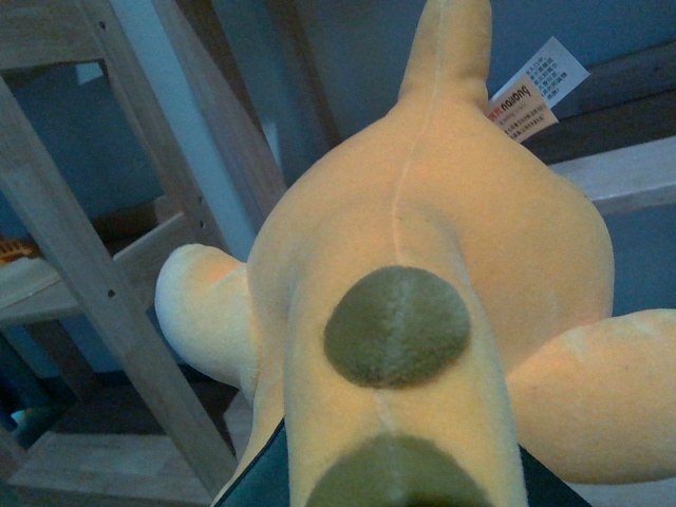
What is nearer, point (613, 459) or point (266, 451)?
point (266, 451)

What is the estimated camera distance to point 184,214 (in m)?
0.649

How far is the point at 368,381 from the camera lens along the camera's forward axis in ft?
0.204

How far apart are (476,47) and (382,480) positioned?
0.508 feet

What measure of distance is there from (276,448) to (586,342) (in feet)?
0.285

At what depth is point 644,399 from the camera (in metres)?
0.097

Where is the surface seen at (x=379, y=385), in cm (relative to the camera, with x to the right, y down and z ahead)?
(0.6, 1.9, 6.2)

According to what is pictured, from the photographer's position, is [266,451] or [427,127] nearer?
[266,451]

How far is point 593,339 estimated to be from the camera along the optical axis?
0.111 m

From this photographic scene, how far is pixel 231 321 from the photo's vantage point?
14.1cm

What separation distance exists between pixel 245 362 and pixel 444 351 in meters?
0.087

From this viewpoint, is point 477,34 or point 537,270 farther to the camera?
point 477,34

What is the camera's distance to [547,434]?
101mm

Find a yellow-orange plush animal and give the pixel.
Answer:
(445, 244)

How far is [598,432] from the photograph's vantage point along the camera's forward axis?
9.8 cm

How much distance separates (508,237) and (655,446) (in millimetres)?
58

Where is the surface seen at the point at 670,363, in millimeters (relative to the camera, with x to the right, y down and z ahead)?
(80, 25, 100)

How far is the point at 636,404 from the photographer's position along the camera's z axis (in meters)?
0.097
